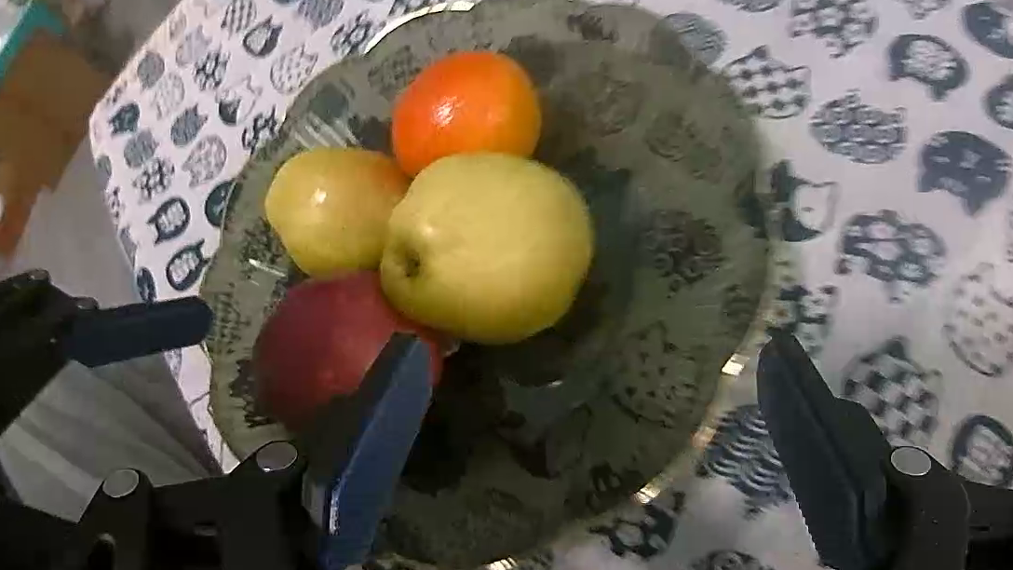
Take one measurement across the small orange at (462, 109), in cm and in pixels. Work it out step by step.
Physical span: about 6.3 cm
Endpoints: (392, 121), (536, 97)
Apparent span = sqrt((536 - 392)^2 + (121 - 97)^2) = 146 px
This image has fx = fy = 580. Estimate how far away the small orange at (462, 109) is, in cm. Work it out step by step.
Depth = focal length * physical span / apparent span = 580 * 6.3 / 146 = 25.0 cm
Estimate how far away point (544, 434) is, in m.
0.212
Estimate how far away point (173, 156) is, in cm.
33.6
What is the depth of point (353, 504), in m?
0.071
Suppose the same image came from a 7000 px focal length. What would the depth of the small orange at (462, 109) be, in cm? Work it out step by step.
Depth = focal length * physical span / apparent span = 7000 * 6.3 / 146 = 302.1 cm
